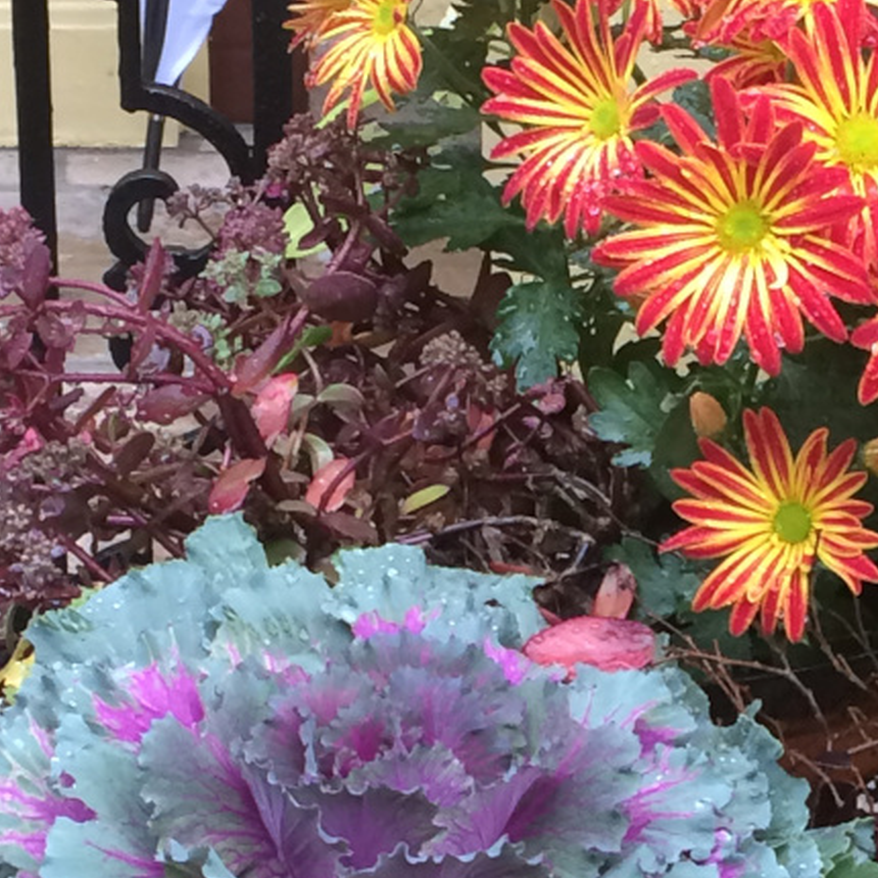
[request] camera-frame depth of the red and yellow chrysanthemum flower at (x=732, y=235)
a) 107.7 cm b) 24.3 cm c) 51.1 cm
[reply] a)
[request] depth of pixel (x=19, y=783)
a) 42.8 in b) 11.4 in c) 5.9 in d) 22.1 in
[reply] a)
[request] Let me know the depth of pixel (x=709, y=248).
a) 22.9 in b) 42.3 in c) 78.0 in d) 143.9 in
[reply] b)
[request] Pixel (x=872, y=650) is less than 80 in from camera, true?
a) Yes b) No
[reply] a)
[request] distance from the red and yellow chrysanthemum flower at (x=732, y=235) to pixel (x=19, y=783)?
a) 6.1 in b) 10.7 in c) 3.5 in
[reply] b)
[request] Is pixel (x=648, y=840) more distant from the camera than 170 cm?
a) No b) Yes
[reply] a)
